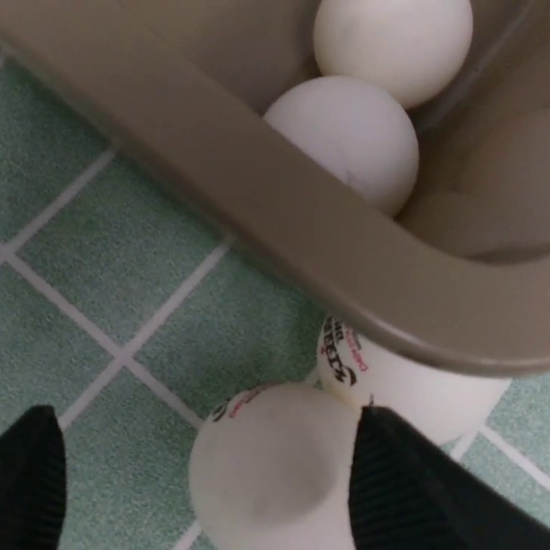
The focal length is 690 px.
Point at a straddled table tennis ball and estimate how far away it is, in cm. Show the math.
Location: (394, 43)
Edge pixels: (315, 54), (467, 54)
Size in pixels = 467 − 315 = 152 px
True size ≈ 3.8 cm
Depth = focal length × true size / size in pixels = 690 × 3.8 / 152 = 17.2 cm
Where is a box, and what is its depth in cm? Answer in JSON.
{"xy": [170, 69], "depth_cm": 9.5}
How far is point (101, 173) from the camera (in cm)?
18.8
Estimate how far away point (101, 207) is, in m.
0.18
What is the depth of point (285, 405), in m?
0.14
